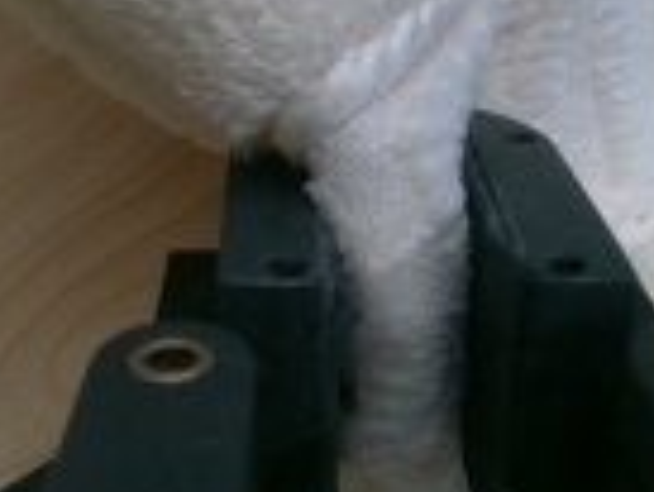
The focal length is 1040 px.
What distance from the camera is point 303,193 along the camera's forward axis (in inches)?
3.69

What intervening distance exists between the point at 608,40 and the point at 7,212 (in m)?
0.095

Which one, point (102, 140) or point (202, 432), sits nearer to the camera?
point (202, 432)

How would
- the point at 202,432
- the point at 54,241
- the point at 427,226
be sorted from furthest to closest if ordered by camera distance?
the point at 54,241
the point at 427,226
the point at 202,432

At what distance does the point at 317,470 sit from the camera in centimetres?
8.3

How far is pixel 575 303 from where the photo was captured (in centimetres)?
7.8

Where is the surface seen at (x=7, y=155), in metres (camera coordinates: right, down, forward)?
(-0.053, -0.015, 0.169)

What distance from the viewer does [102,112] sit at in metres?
0.179

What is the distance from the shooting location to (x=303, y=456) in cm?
8.2

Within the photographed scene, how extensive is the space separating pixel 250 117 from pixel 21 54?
9.8 cm

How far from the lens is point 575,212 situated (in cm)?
8.7

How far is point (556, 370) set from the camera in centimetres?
8.0

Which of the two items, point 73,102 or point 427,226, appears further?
point 73,102

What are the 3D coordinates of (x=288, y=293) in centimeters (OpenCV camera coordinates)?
(-0.3, 0.3, 7.8)

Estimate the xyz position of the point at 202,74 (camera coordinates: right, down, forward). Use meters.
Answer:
(-0.012, -0.016, 0.095)

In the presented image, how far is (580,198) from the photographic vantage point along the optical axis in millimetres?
89

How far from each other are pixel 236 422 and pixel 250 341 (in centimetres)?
1.4

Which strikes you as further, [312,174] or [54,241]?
[54,241]

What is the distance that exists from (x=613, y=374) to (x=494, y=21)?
0.050 m

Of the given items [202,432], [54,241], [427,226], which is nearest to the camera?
[202,432]

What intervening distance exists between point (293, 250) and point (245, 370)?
0.049 feet

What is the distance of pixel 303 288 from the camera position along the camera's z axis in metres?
0.078

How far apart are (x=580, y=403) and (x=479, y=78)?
0.044 m
